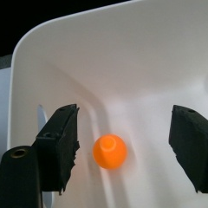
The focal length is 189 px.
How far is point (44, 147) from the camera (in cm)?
7.0
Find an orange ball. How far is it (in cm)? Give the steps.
Location: (108, 152)
Endpoints: (110, 134), (110, 169)
Size in the image = 169 - 134 = 35 px
True size ≈ 4.0 cm
Depth = focal length * true size / size in the image = 189 * 4.0 / 35 = 21.6 cm
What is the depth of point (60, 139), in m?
0.071
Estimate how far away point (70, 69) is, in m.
0.200
